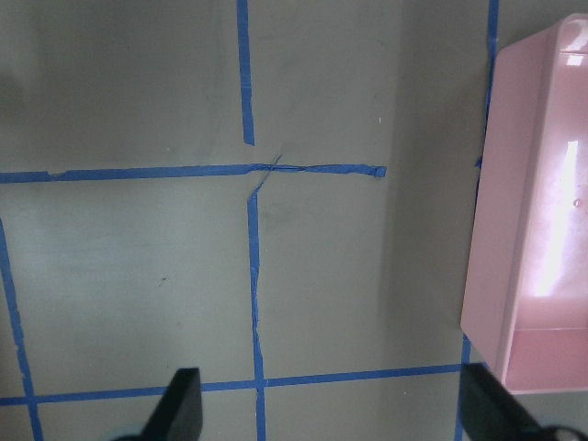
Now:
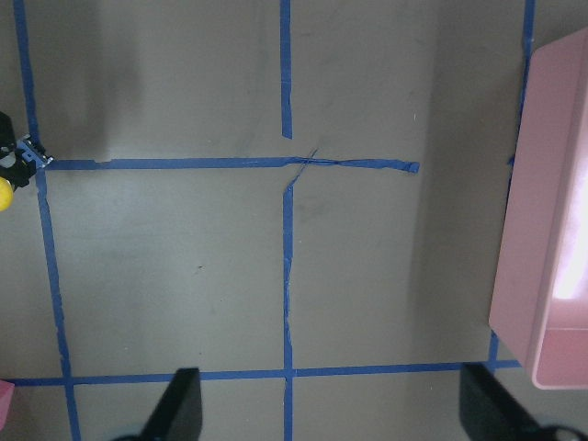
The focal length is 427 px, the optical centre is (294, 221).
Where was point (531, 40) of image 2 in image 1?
[496, 40]
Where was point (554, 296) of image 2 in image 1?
[523, 297]
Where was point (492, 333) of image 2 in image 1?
[464, 335]
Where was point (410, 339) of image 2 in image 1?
[382, 345]
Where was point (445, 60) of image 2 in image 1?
[409, 61]
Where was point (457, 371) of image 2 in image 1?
[431, 375]
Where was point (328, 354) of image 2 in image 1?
[299, 362]
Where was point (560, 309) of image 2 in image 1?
[529, 309]
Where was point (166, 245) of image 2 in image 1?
[128, 258]
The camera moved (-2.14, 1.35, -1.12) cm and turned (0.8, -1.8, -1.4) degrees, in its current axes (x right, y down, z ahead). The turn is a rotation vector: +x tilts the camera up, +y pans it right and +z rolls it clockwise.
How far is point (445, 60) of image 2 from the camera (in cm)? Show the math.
Same point in image 1: (409, 61)
Lens distortion: small
With the camera's turn undone = (409, 61) rotated by (-0.8, 1.8, 1.4) degrees = (427, 69)
Parallax in x = 427 - 445 = -18 px
Pixels from centre = 427 - 294 = 133 px
Depth = (focal length × move right - pixels from centre × move ahead) / parallax = (427 × (-2.14) - 133 × (-1.12)) / (-18) = (-913.78 - (-148.96)) / (-18) = -764.82 / (-18) = 42.5 cm
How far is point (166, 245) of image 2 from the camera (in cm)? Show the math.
Same point in image 1: (128, 258)
Lens distortion: small
With the camera's turn undone = (128, 258) rotated by (-0.8, 1.8, 1.4) degrees = (142, 260)
Parallax in x = 142 - 166 = -24 px
Pixels from centre = 142 - 294 = -152 px
Depth = (focal length × move right - pixels from centre × move ahead) / parallax = (427 × (-2.14) - (-152) × (-1.12)) / (-24) = (-913.78 - 170.24) / (-24) = -1084.02 / (-24) = 45.2 cm
